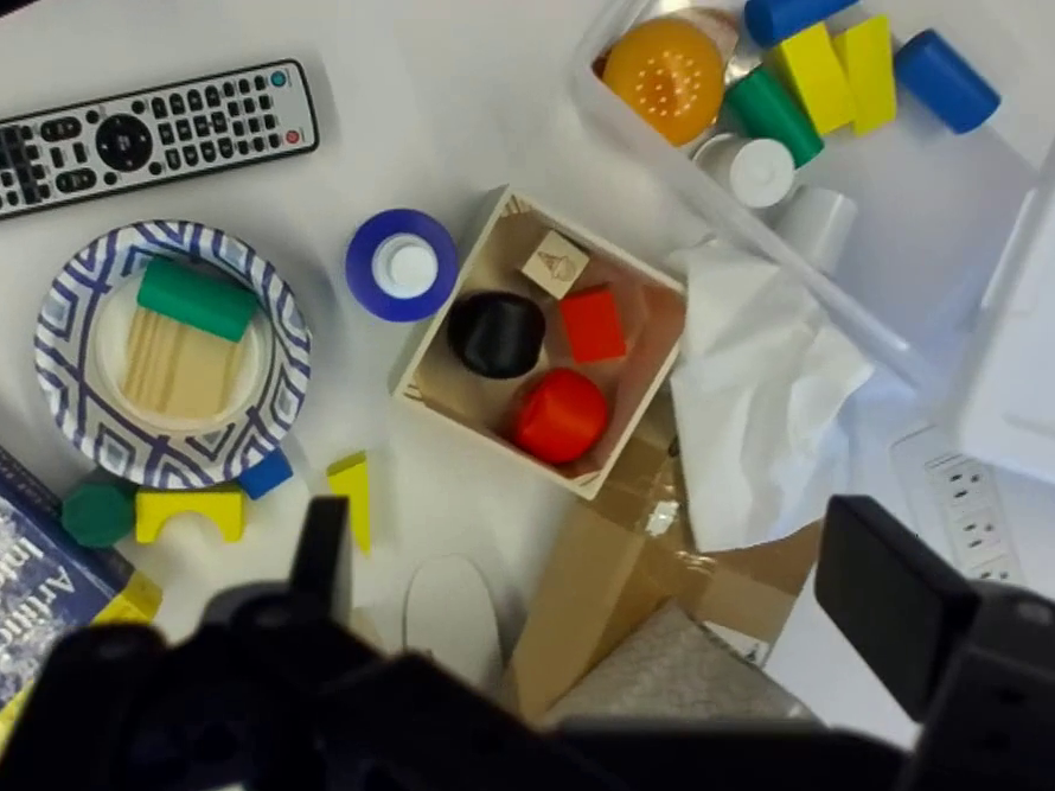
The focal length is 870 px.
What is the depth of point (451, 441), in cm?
55.8
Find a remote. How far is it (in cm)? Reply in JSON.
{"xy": [66, 155], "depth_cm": 48.0}
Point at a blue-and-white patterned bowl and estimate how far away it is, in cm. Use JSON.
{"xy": [161, 458], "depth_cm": 51.2}
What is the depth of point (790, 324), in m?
0.495
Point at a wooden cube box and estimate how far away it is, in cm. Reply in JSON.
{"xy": [473, 401], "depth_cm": 55.5}
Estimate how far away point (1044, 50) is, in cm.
54.7
